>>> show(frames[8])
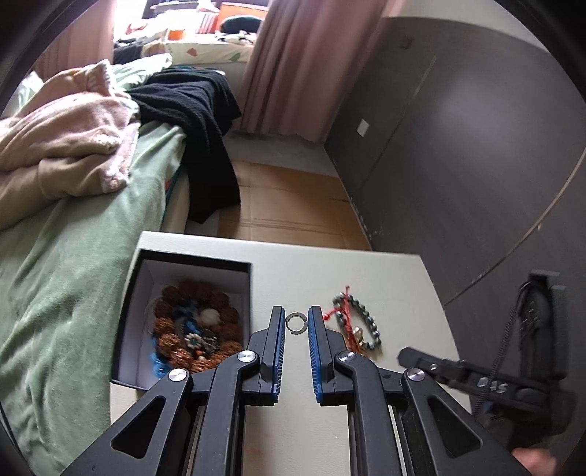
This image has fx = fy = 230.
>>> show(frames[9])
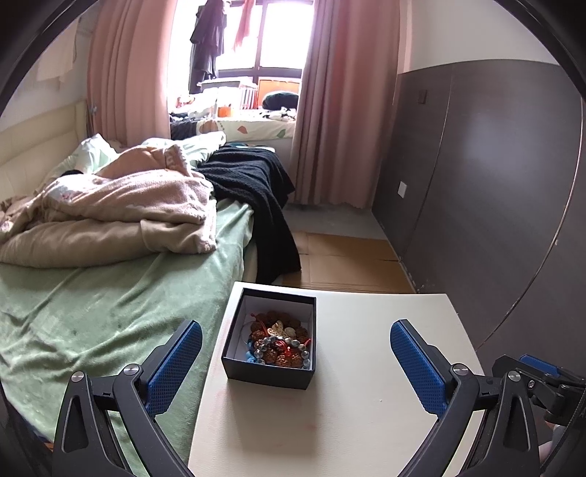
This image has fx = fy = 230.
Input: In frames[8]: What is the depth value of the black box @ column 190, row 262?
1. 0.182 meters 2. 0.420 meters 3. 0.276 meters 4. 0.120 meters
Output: 1. 0.182 meters
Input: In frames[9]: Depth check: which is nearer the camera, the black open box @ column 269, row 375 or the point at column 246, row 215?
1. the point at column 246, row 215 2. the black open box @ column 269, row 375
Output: 2. the black open box @ column 269, row 375
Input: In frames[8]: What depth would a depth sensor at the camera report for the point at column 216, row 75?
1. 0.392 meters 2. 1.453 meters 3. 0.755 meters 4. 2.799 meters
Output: 3. 0.755 meters
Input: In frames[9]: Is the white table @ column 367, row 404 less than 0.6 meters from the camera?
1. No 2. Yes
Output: 2. Yes
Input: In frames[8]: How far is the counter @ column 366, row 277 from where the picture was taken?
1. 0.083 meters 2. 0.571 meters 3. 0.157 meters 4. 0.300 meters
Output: 4. 0.300 meters
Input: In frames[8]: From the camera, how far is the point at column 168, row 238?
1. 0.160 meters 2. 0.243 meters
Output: 2. 0.243 meters
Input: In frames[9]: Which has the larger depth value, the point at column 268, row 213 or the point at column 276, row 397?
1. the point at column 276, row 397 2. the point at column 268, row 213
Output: 2. the point at column 268, row 213
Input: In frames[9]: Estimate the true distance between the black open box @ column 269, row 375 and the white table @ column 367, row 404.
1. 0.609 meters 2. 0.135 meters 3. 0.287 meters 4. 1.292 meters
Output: 2. 0.135 meters
